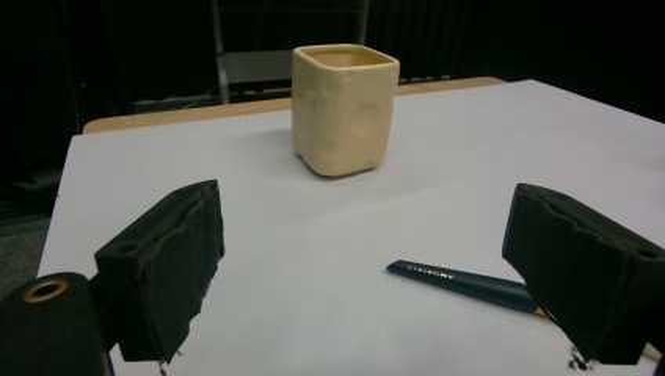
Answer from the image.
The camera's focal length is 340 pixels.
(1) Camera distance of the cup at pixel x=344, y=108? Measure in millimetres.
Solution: 298 millimetres
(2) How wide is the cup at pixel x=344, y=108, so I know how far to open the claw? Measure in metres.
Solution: 0.099 metres
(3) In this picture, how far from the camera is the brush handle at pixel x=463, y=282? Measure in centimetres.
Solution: 23.2 centimetres
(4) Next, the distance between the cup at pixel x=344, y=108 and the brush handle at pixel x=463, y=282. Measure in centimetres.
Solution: 16.9 centimetres
